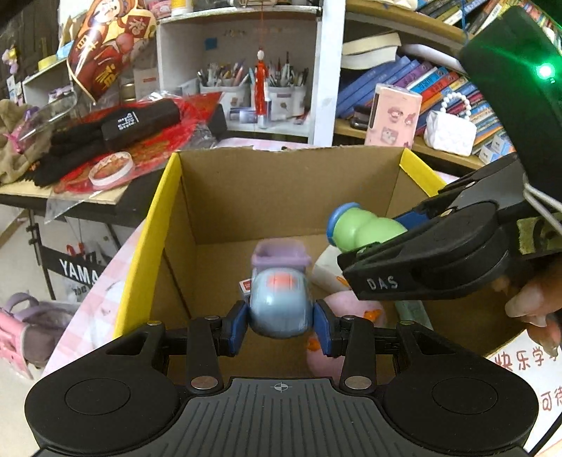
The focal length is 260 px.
**Which has the larger depth value, the point at (242, 422) or the point at (459, 248)?**
The point at (459, 248), by depth.

**Is the camera more than 0.98 m away from the point at (278, 110)? Answer yes or no.**
no

**How far back from the lens is the point at (419, 47), in m?**
Roughly 0.370 m from the viewpoint.

**Taking depth into account, what's the distance between the point at (419, 47) and the point at (459, 248), in m?**
About 0.542 m.

